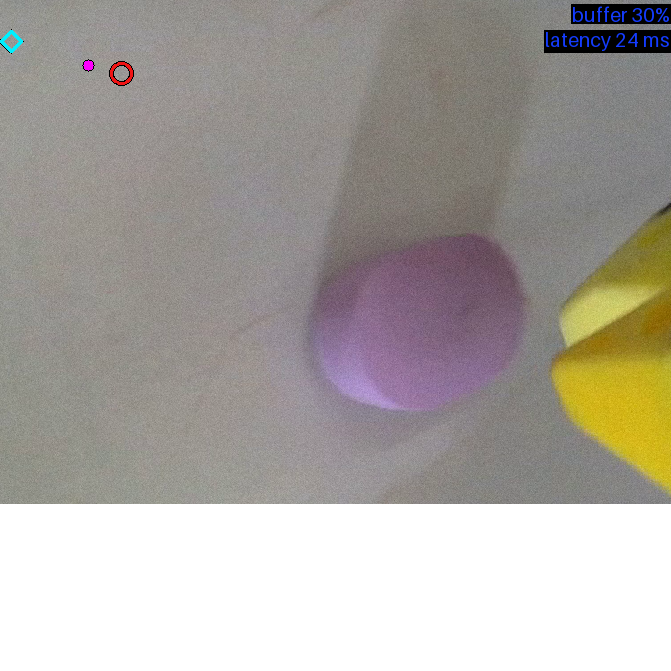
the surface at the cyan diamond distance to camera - 14.8 cm.
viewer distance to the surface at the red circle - 16.2 cm.
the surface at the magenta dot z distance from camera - 15.8 cm.
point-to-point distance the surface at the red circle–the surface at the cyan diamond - 2.4 cm.
